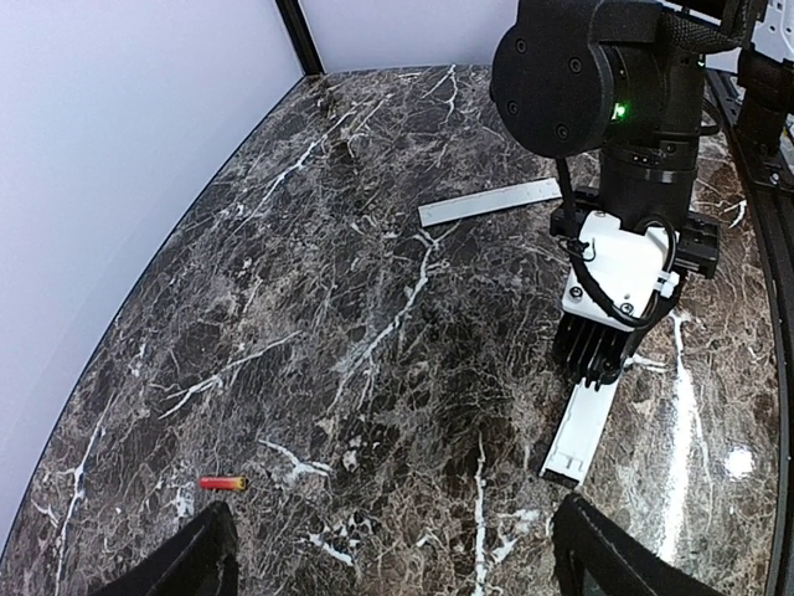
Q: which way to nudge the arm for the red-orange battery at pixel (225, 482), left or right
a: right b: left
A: b: left
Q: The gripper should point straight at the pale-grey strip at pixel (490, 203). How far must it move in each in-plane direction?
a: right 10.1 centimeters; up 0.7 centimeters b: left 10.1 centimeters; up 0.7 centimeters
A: a: right 10.1 centimeters; up 0.7 centimeters
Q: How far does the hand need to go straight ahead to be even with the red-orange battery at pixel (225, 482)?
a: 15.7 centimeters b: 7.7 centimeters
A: a: 15.7 centimeters
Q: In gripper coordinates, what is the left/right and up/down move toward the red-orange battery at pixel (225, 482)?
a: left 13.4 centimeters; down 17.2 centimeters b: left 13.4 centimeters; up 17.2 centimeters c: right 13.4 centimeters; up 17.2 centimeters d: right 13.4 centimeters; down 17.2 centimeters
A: a: left 13.4 centimeters; down 17.2 centimeters
